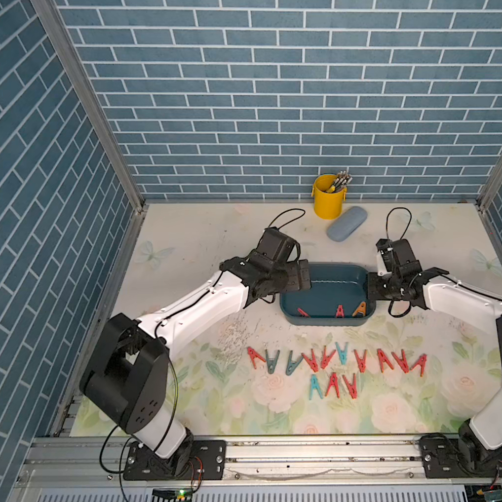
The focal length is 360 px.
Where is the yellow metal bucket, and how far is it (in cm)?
(328, 202), 114.2 cm
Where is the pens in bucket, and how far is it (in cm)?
(343, 179), 105.9 cm
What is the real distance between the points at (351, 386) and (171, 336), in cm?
52.6
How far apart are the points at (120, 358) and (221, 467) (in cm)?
39.5
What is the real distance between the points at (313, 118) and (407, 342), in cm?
65.2
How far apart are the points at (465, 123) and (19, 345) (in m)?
1.217
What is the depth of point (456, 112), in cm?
101.5
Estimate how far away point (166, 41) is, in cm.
86.4
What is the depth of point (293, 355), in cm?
90.0
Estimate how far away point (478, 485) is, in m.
0.745
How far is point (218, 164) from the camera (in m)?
1.155
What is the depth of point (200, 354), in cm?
89.7
